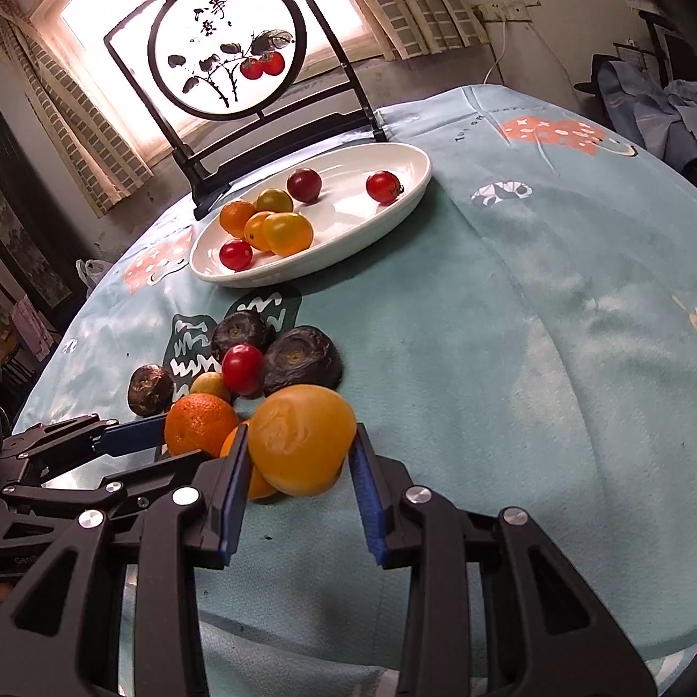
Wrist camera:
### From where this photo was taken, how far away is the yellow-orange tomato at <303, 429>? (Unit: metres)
0.096

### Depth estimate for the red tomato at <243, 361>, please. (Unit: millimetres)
186

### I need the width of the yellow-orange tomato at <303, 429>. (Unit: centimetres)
3.3

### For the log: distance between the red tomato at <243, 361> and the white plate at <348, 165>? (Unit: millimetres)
292

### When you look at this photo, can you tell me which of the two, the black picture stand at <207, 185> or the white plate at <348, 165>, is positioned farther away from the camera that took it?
black picture stand

